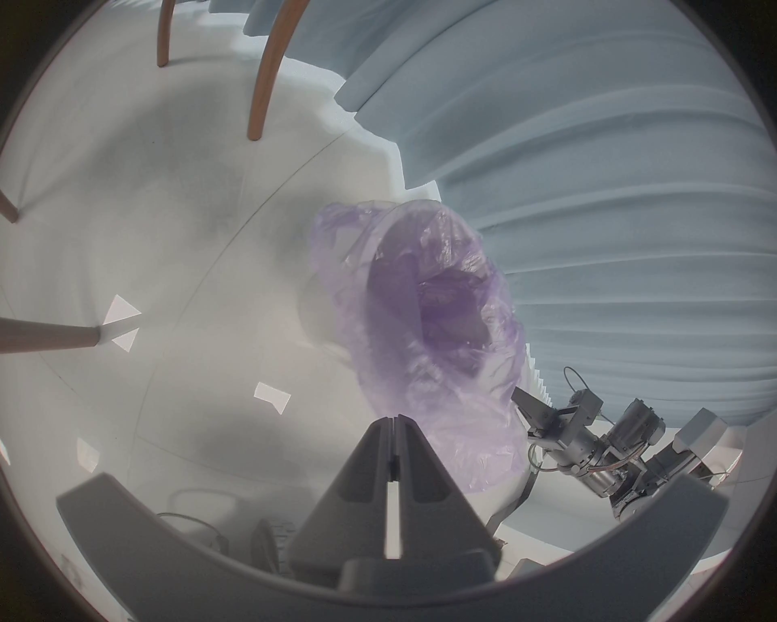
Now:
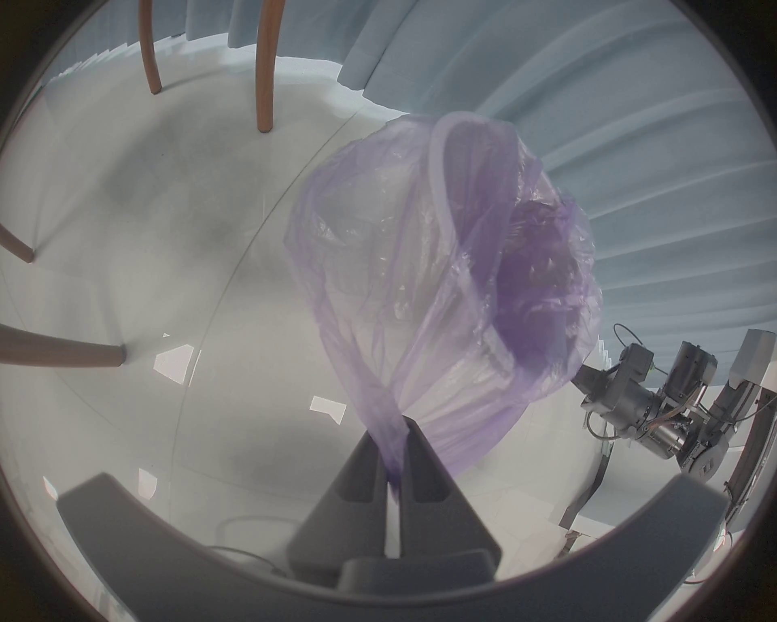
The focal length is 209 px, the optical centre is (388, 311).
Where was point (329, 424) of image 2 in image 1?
[271, 413]
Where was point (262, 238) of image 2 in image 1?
[235, 247]
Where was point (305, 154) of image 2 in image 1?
[286, 170]
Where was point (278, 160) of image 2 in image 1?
[260, 172]
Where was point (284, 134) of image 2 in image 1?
[271, 145]
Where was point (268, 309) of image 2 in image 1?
[232, 312]
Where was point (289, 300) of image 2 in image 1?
[251, 306]
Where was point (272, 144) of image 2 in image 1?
[257, 154]
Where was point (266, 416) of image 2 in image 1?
[220, 403]
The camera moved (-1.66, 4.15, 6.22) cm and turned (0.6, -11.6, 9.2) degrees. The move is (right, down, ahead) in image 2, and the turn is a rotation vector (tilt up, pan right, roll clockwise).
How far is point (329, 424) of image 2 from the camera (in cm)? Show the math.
Same point in image 1: (271, 413)
Lens distortion: too large to triangulate
Depth by eye ≈ 28.1 cm
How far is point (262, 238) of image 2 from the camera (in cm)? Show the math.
Same point in image 1: (235, 247)
Lens distortion: too large to triangulate
Depth by eye ≈ 26.4 cm
